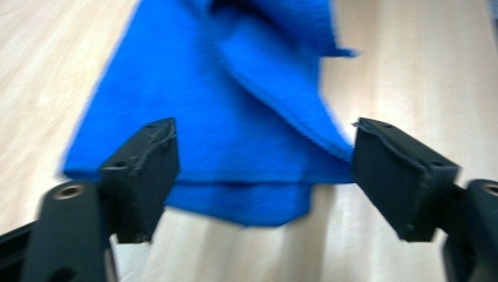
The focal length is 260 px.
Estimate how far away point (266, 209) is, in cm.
12.4
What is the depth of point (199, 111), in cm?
15.0
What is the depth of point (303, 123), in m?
0.12
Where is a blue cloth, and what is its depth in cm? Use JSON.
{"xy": [213, 67], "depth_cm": 16.4}
